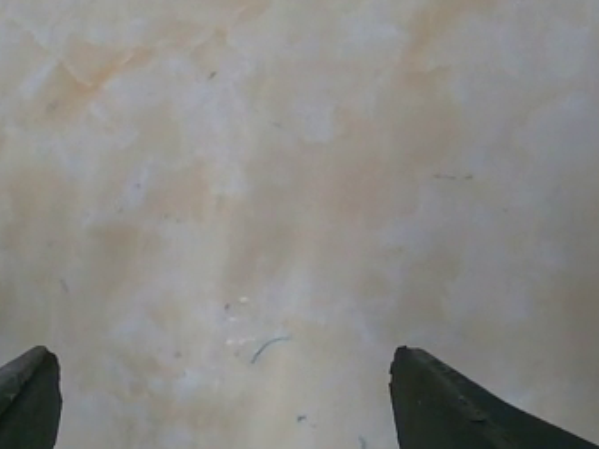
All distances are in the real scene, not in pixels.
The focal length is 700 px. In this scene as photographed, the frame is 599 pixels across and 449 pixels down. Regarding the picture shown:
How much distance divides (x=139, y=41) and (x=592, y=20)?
17.4 cm

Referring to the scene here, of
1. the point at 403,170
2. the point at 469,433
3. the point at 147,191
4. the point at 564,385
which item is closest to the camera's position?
the point at 469,433

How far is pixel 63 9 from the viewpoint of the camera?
318mm

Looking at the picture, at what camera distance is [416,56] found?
9.45 inches

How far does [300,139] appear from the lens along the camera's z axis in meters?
0.255

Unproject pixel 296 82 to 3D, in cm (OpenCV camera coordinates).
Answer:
(-0.1, -5.1, 25.9)

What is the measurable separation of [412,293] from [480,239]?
1.07 inches

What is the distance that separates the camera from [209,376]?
0.848 feet

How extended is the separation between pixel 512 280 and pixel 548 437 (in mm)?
125

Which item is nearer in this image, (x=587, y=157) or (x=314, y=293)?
(x=587, y=157)

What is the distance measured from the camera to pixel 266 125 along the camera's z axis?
0.262 m

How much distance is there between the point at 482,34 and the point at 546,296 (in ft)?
0.281

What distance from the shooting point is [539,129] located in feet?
0.720

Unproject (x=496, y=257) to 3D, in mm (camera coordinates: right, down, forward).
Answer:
(60, 10, 220)

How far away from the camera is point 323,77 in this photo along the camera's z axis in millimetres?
254

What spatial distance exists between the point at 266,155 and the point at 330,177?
0.028 metres

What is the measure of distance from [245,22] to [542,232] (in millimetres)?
136

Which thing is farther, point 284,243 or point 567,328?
point 284,243

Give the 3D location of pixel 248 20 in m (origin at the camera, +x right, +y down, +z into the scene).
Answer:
(-0.020, -0.078, 0.272)

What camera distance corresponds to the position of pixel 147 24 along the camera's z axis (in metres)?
0.294

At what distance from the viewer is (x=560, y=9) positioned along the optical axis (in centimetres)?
22.2

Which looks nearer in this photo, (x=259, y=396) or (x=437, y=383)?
(x=437, y=383)

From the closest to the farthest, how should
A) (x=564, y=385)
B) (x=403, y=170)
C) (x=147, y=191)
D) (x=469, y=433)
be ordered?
(x=469, y=433)
(x=564, y=385)
(x=403, y=170)
(x=147, y=191)
